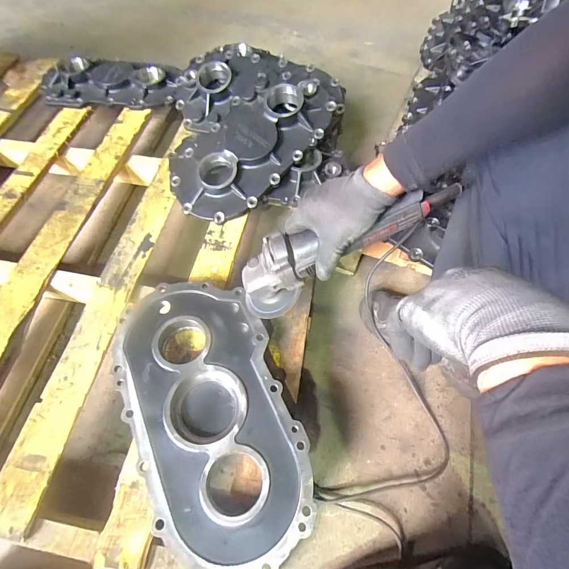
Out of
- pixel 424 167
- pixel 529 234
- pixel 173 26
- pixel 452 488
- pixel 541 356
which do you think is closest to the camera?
pixel 541 356

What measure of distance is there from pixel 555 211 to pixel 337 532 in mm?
539

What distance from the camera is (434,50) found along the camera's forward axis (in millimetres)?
1017

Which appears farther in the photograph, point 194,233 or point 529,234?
point 194,233

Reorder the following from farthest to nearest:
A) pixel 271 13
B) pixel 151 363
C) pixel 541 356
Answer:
pixel 271 13 → pixel 151 363 → pixel 541 356

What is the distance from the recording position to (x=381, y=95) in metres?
1.134

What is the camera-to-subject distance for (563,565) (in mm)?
122

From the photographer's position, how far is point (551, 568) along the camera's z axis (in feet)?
0.409

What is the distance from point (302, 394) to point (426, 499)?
25.7 cm

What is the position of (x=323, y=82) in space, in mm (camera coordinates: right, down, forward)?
(91, -469, 782)

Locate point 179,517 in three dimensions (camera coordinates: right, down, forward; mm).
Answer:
(-128, 284, 411)

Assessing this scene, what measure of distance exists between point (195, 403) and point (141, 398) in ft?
0.247

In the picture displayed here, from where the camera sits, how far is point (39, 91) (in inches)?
34.95

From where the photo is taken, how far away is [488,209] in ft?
1.443

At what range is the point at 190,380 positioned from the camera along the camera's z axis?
1.676 ft

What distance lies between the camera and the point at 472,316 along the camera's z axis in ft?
0.674

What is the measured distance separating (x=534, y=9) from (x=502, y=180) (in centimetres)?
63.9

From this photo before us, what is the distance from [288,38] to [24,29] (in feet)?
3.423

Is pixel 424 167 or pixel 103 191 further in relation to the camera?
pixel 103 191

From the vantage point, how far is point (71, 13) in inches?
50.55

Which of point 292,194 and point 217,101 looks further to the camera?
point 217,101

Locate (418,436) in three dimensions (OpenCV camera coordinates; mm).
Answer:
(236, 269, 596)

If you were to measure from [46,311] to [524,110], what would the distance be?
81.6 centimetres
